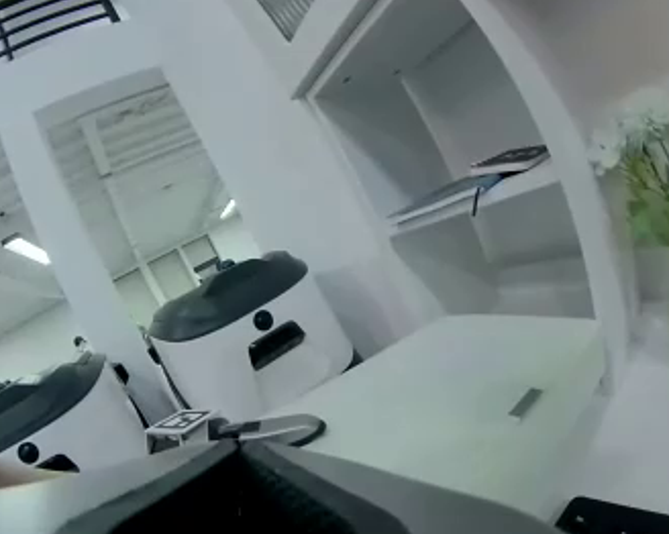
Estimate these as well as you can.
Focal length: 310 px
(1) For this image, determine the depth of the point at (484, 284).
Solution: about 61.5 centimetres
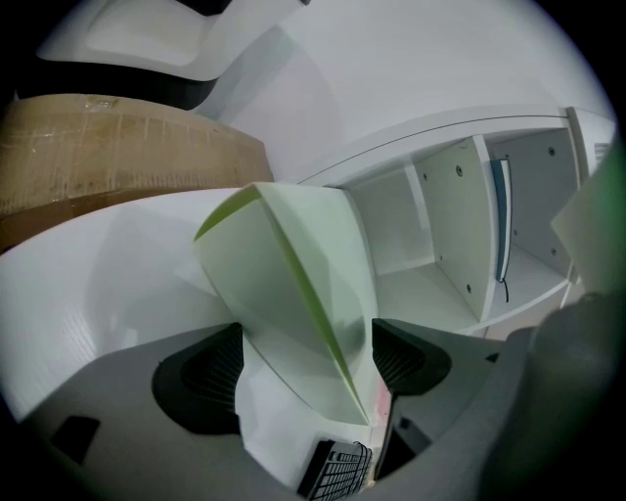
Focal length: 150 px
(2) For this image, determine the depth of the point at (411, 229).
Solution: about 33.6 centimetres
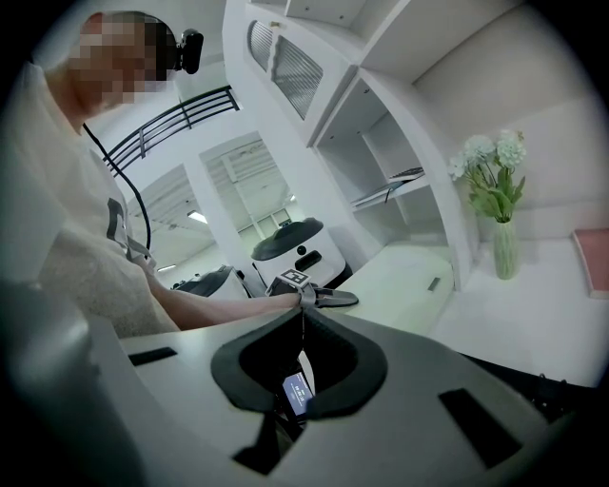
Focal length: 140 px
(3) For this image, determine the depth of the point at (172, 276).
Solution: about 357.0 centimetres
